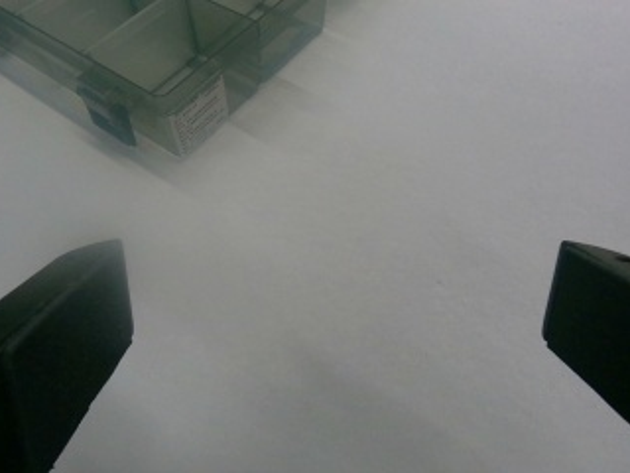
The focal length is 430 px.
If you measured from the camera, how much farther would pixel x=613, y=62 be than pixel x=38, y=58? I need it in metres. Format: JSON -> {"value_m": 0.044}
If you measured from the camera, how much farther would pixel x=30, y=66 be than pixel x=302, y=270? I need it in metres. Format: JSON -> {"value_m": 0.044}
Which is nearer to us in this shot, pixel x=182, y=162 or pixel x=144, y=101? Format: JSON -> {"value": "pixel x=144, y=101"}
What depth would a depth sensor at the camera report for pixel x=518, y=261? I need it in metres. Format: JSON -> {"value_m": 0.192}
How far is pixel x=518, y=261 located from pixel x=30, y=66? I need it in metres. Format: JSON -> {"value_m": 0.272}
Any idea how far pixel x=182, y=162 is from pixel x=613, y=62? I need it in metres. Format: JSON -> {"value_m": 0.253}
